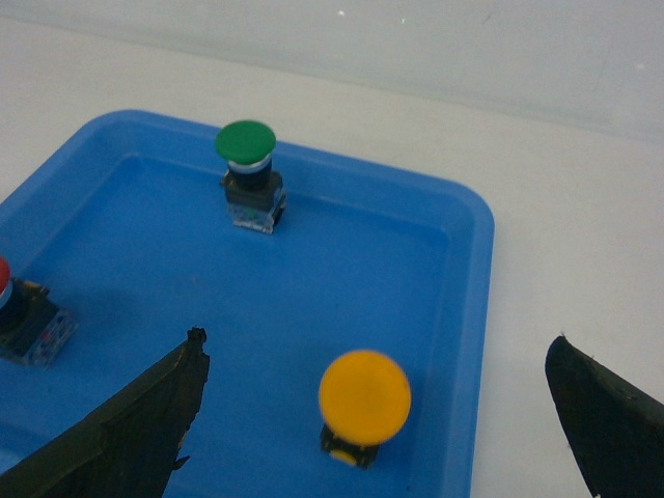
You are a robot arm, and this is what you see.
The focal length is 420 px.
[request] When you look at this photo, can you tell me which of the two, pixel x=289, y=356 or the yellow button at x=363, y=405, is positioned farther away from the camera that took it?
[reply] pixel x=289, y=356
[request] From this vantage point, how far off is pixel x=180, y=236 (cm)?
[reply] 31.0
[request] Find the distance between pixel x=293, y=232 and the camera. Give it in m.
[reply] 0.314
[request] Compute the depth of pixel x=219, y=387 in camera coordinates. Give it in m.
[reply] 0.247
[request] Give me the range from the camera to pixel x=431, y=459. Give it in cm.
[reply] 21.4
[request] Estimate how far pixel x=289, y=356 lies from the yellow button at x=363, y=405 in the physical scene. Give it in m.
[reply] 0.097
